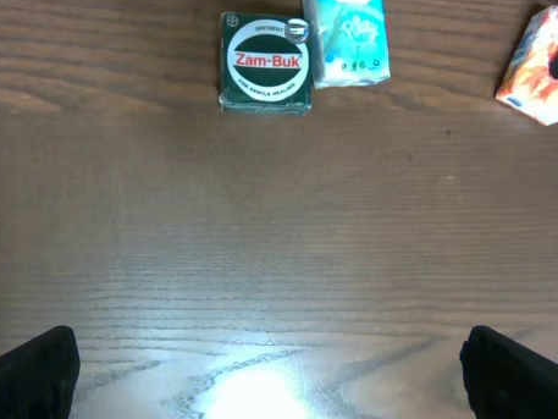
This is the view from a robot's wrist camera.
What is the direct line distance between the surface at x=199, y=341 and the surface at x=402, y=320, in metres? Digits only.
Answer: 0.158
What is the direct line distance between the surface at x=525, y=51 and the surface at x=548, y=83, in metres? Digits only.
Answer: 0.030
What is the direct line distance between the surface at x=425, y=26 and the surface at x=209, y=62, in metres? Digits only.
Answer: 0.171
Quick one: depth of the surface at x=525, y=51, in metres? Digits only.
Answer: 0.303
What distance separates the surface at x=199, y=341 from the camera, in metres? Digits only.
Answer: 0.292
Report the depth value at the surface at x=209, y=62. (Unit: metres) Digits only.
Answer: 0.288
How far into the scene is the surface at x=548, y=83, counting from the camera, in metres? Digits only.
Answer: 0.299
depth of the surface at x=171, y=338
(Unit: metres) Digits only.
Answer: 0.289
